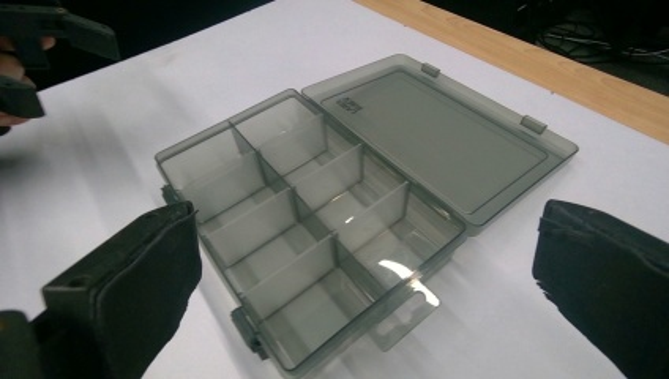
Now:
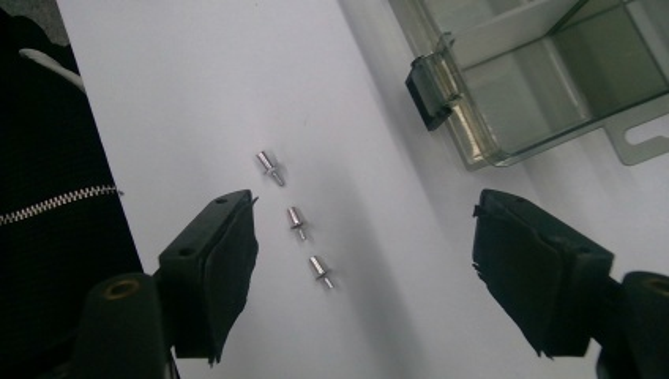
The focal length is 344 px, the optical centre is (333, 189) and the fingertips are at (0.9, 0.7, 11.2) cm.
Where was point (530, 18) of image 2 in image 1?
[311, 259]
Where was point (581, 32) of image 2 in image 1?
[358, 260]
